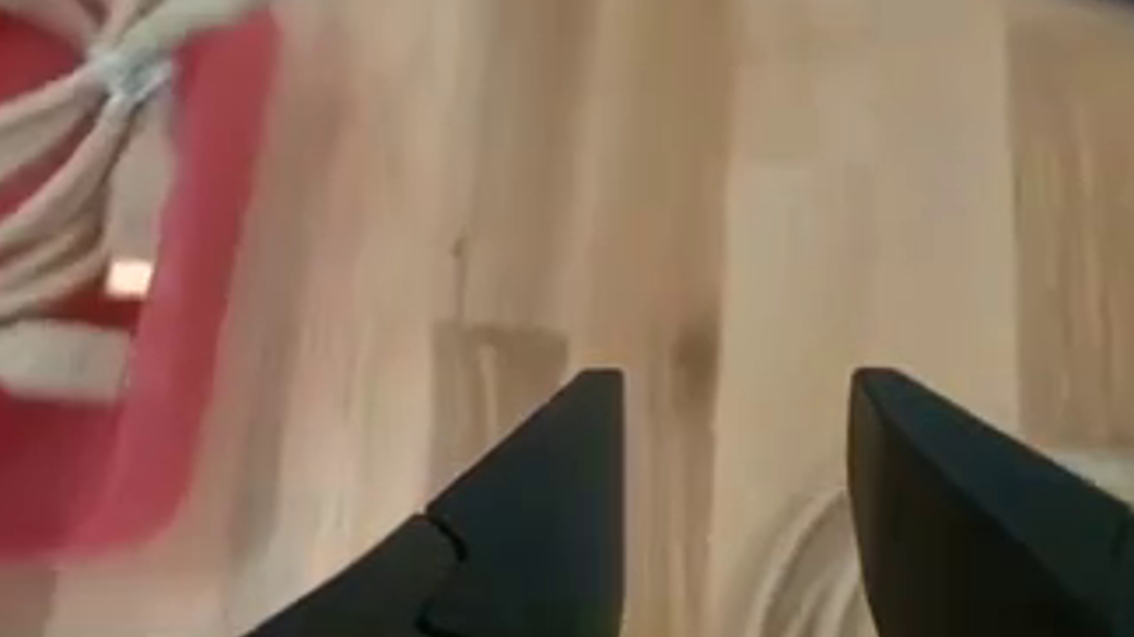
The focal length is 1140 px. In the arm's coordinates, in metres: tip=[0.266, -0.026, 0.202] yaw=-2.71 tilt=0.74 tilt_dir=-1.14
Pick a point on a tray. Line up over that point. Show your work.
Tray: pixel (201, 292)
Going straight down, the gripper lands at: (687, 604)
Offset right in the picture ≈ -0.136 m
Offset up in the picture ≈ 0.084 m
Picture right, in the arm's axes = (cos(yaw), sin(yaw)) = (cos(-2.71), sin(-2.71)) = (-0.908, -0.418)
Picture up, in the arm's axes = (-sin(yaw), cos(yaw)) = (0.418, -0.908)
Move = offset right · picture right + offset up · picture up = -0.136 · (-0.908, -0.418) + 0.084 · (0.418, -0.908) = (0.159, -0.019) m
Target = tip + move = (0.266, -0.026) + (0.159, -0.019) = (0.425, -0.045) m
Distance to move = √(0.159² + (-0.019)²) = 0.160 m
Lined up before moving (within 0.02 m)? 0.160 ≥ 0.02, so no
